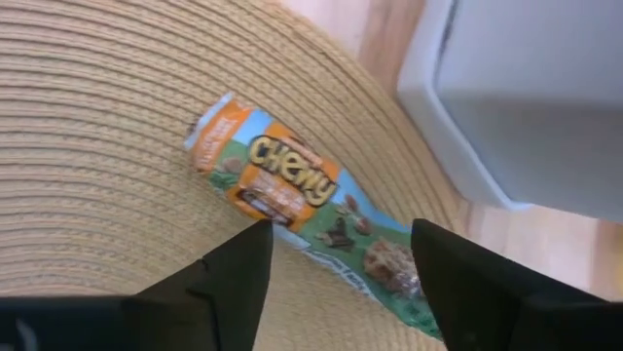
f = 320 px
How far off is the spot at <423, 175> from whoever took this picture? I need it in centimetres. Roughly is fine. The spot at <423, 175> sits about 15 cm away.
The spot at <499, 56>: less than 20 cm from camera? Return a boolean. True
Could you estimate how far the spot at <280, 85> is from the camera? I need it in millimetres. Looks like 126 mm.
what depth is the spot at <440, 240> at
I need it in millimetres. Close to 87 mm.
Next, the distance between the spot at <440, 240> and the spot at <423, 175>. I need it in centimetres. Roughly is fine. They're about 7 cm apart.
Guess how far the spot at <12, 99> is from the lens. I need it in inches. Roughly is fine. Estimated at 4 in.
